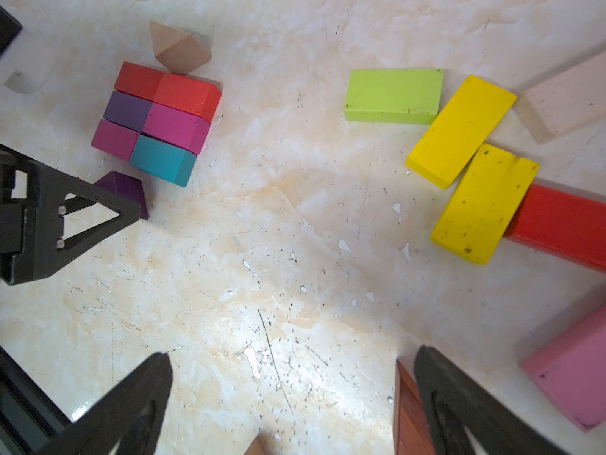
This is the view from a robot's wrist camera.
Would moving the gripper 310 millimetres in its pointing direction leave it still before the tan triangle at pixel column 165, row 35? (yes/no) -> no
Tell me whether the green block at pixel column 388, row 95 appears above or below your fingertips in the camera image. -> above
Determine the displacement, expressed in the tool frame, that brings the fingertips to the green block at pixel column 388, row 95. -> 64 millimetres to the right / 80 millimetres up / 128 millimetres forward
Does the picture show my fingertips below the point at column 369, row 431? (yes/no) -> no
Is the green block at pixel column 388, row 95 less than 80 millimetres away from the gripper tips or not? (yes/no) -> no
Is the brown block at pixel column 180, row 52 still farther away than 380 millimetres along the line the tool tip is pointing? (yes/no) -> no
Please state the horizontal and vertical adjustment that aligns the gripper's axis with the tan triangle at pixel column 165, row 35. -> 116 millimetres to the left / 123 millimetres up
